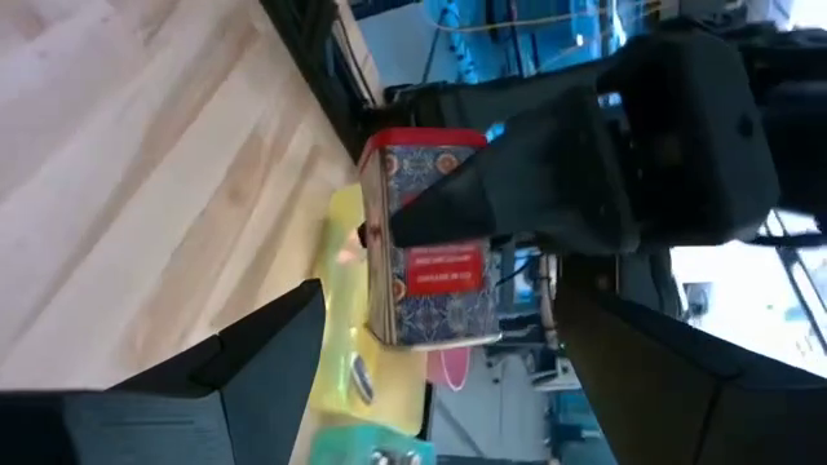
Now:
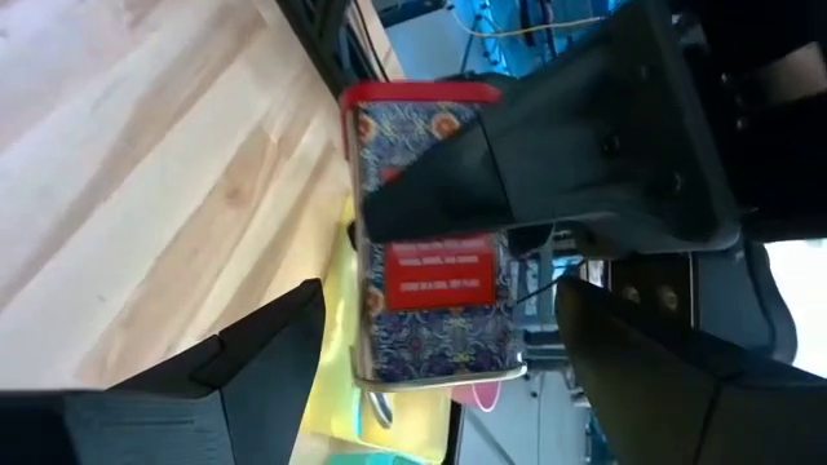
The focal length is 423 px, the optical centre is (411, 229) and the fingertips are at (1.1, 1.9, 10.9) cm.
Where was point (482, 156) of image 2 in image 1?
[475, 188]
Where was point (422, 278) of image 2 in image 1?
[431, 272]
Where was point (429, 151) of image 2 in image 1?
[437, 183]
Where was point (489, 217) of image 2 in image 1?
[479, 229]
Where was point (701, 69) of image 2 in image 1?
[618, 137]
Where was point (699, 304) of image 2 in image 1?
[622, 285]
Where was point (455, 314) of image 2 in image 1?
[454, 297]
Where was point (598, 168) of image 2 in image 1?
[552, 197]
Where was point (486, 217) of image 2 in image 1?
[477, 229]
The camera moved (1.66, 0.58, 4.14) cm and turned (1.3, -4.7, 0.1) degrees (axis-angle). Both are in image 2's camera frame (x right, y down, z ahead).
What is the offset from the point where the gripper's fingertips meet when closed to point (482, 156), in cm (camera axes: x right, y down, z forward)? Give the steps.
In image 1: (475, 188)
Lens distortion: small
Without the rotation = (475, 188) rotated by (-1.3, 4.7, -0.1) degrees = (511, 197)
Shift in y = 197 - 156 = 41 px
Pixels from centre = 197 - 229 = -32 px
Depth = (focal length × move down - pixels from centre × move ahead) / shift = (423 × 0.58 - (-32) × 4.14) / 41 = (245.34 - (-132.48)) / 41 = 377.82 / 41 = 9.2 cm
Right of the camera = (x - centre x) × depth / focal length = (482 - 411) × 9.2 / 423 = 1.5 cm
Down from the camera = (y - centre y) × depth / focal length = (156 - 229) × 9.2 / 423 = -1.6 cm
Offset = (right, down, depth) - fingertips = (1.5, -1.6, 9.2) - (1.1, 1.9, 10.9) = (0.4, -3.5, -1.7) cm
If I closed now, would that point be between the fingertips? no
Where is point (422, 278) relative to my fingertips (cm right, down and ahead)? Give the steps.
In image 1: (431, 272)
Lens distortion: small
Without the rotation = (431, 272) rotated by (-1.3, 4.7, -0.1) degrees = (466, 282)
Shift in x = 466 - 422 = 44 px
Pixels from centre = 466 - 411 = 55 px
Depth = (focal length × move right - pixels from centre × move ahead) / shift = (423 × 1.66 - 55 × 4.14) / 44 = (702.18 - 227.7) / 44 = 474.48 / 44 = 10.8 cm
Right of the camera = (x - centre x) × depth / focal length = (422 - 411) × 10.8 / 423 = 0.3 cm
Down from the camera = (y - centre y) × depth / focal length = (278 - 229) × 10.8 / 423 = 1.3 cm
Offset = (right, down, depth) - fingertips = (0.3, 1.3, 10.8) - (1.1, 1.9, 10.9) = (-0.8, -0.6, -0.1) cm
If I closed now, would that point be between the fingertips? yes
